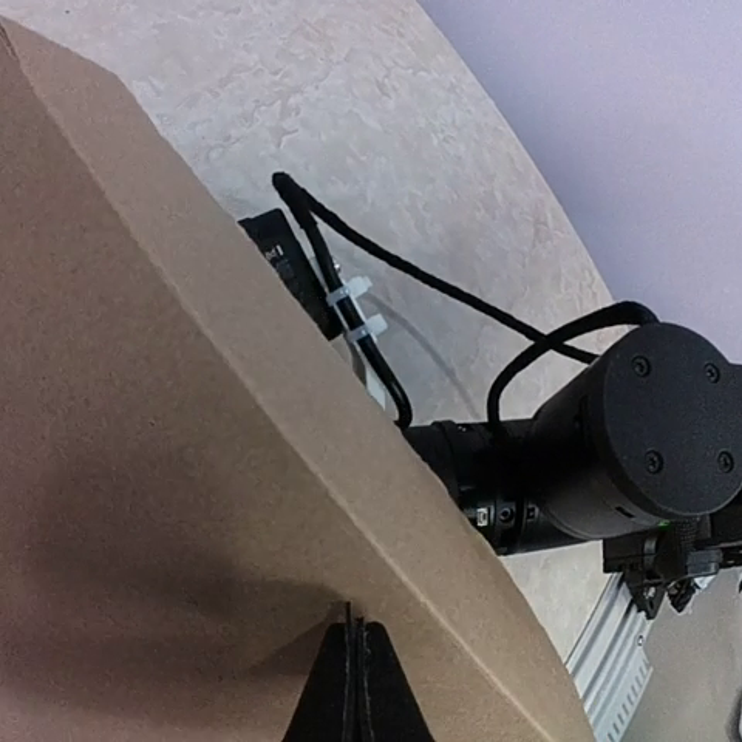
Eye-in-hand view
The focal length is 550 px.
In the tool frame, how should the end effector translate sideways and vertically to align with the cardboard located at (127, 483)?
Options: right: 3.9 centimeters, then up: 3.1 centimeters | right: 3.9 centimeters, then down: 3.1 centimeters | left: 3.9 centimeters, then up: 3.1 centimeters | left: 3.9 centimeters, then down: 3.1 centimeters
left: 3.9 centimeters, then up: 3.1 centimeters
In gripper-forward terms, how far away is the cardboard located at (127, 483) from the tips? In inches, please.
0.3 inches
